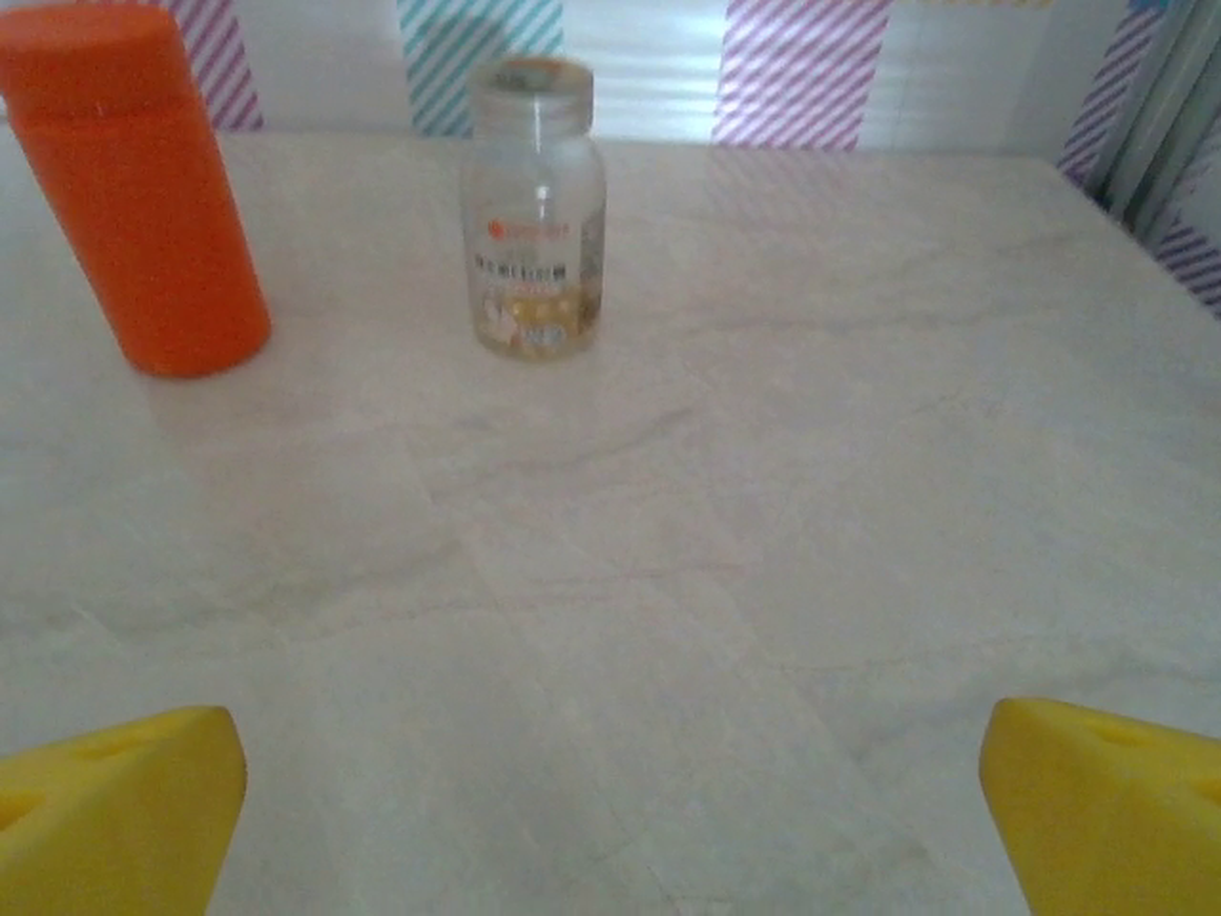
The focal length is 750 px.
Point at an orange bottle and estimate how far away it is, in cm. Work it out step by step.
Position in the image: (107, 115)
Opposite edges: (54, 209), (218, 155)
Span in the image = sqrt((218 - 54)^2 + (209 - 155)^2) = 173 px
True span: about 5.0 cm
Depth = focal length * true span / span in the image = 750 * 5.0 / 173 = 21.7 cm
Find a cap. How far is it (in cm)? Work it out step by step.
Position in the image: (540, 96)
Opposite edges: (472, 96), (592, 96)
Span in the image = 592 - 472 = 120 px
True span: about 3.7 cm
Depth = focal length * true span / span in the image = 750 * 3.7 / 120 = 23.1 cm
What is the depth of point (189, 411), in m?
0.256
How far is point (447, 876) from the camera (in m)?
0.155
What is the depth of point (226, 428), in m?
0.250
